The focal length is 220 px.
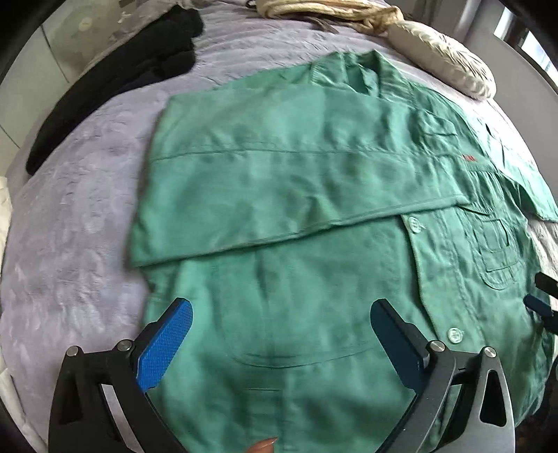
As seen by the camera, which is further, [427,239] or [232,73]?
[232,73]

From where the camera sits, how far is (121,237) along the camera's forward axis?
16.5 cm

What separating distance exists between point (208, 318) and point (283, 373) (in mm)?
68

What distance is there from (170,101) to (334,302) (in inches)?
11.05

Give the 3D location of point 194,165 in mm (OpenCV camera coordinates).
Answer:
(-77, -67, 180)

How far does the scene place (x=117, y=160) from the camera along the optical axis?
0.611 ft

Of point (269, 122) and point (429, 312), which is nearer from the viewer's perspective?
point (429, 312)

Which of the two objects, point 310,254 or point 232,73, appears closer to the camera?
point 310,254

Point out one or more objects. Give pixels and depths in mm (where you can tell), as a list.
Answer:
- black garment (115, 80)
- sleeve (279, 181): 184 mm
- purple bedspread (69, 209)
- green shirt (296, 195): 180 mm

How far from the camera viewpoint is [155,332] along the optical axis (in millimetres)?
73

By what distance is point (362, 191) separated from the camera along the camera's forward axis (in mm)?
179

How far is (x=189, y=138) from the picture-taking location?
7.30 inches

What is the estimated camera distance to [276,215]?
17.2cm

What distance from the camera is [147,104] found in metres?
0.212

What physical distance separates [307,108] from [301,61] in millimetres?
169

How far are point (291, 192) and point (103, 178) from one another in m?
0.214

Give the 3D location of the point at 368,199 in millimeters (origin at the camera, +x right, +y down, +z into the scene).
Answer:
(79, -34, 176)

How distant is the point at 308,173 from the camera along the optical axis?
0.188m
